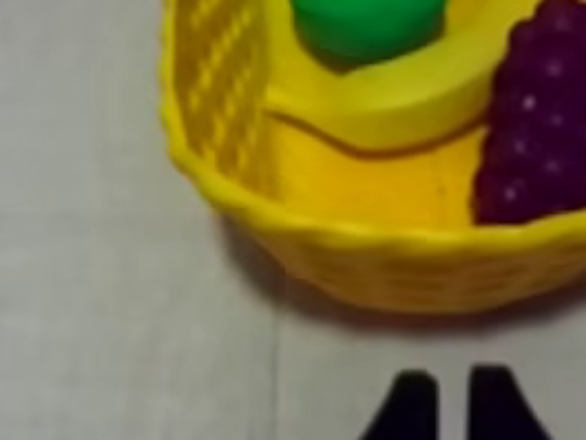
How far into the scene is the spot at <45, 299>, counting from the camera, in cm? 32.8 centimetres
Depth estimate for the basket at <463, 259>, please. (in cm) 22.0 centimetres
